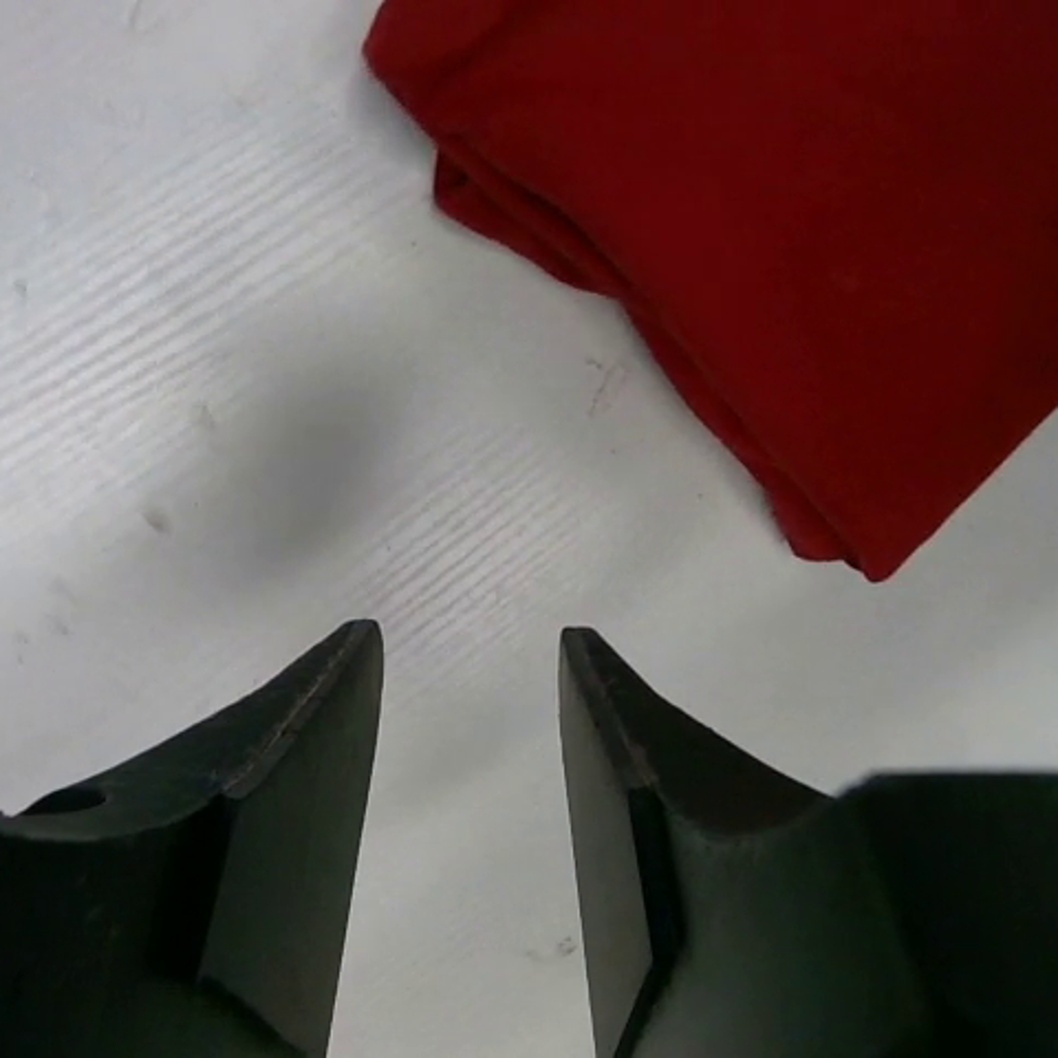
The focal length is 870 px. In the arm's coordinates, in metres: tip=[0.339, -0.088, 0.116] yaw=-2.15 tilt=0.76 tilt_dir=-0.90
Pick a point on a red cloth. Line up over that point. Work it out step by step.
Red cloth: at (878, 221)
Where the gripper would land: (381, 548)
Error right in the picture ≈ 0.131 m
Error up in the picture ≈ 0.089 m
Picture right, in the arm's axes = (cos(yaw), sin(yaw)) = (cos(-2.15), sin(-2.15)) = (-0.547, -0.837)
Picture up, in the arm's axes = (-sin(yaw), cos(yaw)) = (0.837, -0.547)
Move = error right × picture right + error up × picture up = 0.131 × (-0.547, -0.837) + 0.089 × (0.837, -0.547) = (0.003, -0.158) m
Target = tip + move = (0.339, -0.088) + (0.003, -0.158) = (0.342, -0.246) m
Length of the move = √(0.003² + (-0.158)²) = 0.158 m
Lined up already (within 0.02 m)? 0.158 ≥ 0.02, so no
